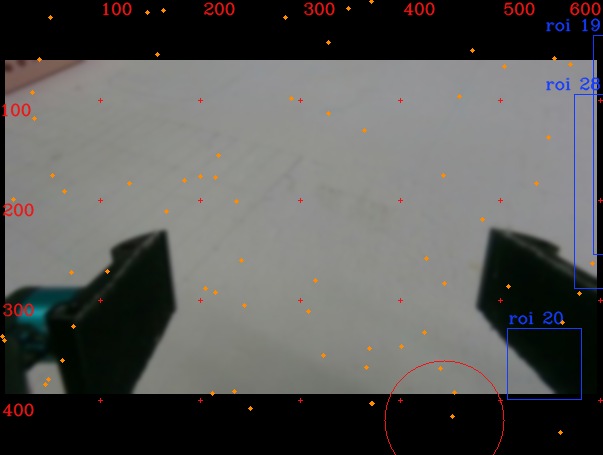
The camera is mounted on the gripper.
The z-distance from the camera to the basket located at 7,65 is 380 mm.
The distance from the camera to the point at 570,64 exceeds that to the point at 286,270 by 138 mm.
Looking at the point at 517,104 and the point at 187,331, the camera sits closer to the point at 187,331.
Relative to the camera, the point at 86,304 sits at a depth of 61 mm.
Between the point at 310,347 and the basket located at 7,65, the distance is 450 mm.
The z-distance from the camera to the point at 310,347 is 154 mm.
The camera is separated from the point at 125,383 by 70 mm.
